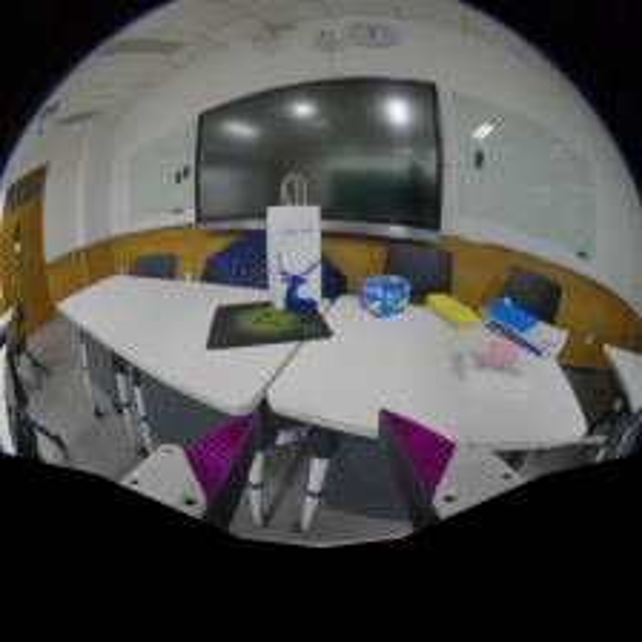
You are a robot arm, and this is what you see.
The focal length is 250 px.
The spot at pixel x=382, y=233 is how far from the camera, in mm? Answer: roughly 1513mm
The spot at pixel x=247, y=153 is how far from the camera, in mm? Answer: roughly 1509mm
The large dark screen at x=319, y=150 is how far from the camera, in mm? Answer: roughly 1369mm
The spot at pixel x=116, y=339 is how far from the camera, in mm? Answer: roughly 525mm
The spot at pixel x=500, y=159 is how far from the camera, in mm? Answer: roughly 1062mm
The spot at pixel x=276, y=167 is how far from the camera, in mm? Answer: roughly 1508mm
